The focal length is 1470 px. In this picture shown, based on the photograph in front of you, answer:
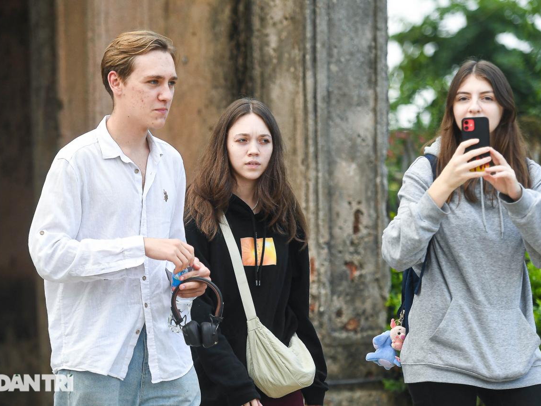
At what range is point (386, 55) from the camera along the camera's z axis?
10.2 metres

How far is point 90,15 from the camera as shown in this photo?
412 inches

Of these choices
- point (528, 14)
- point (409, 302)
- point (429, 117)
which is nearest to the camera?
point (409, 302)

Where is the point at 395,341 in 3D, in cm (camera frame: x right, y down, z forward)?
(49, 54, 573)

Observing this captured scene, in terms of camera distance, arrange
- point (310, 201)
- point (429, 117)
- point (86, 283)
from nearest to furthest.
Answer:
point (86, 283) < point (310, 201) < point (429, 117)

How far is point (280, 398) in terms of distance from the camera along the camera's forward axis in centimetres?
594

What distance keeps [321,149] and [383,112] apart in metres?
0.62

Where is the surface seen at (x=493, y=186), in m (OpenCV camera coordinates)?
(0.80, -0.06, 5.25)

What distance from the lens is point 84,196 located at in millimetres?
4701

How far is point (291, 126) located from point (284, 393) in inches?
172

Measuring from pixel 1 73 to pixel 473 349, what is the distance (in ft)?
30.2

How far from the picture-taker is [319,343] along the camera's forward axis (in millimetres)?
6280

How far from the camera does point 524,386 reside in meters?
5.19

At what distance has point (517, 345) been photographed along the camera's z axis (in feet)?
17.0

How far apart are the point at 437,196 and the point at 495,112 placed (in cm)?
65

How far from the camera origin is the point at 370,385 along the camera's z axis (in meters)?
10.1

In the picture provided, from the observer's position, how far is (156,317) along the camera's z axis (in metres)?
4.92

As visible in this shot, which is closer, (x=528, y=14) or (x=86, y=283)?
(x=86, y=283)

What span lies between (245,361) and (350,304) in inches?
170

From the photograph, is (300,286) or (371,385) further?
(371,385)

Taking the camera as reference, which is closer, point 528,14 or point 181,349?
point 181,349

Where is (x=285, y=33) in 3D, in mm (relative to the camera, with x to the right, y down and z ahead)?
(104, -1163, 10031)

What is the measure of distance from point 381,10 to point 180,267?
19.1 feet
